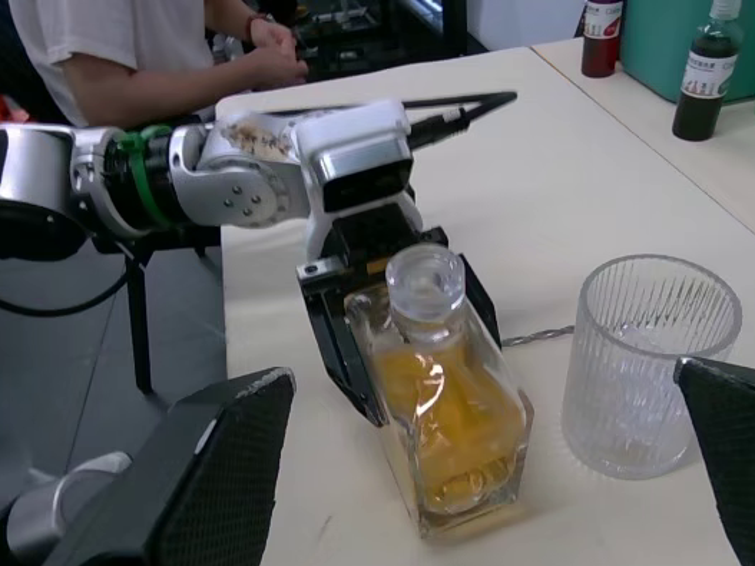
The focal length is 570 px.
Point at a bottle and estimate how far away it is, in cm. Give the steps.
Location: (717, 43)
Opposite edges: (688, 63), (730, 75)
Size in the image = sqrt((730 - 688)^2 + (75 - 63)^2) = 44 px
Real size ≈ 3.7 cm
Distance from the camera = focal length * real size / size in the image = 570 * 3.7 / 44 = 47.9 cm
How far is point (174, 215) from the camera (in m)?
0.334
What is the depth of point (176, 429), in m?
0.072
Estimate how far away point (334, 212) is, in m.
0.261
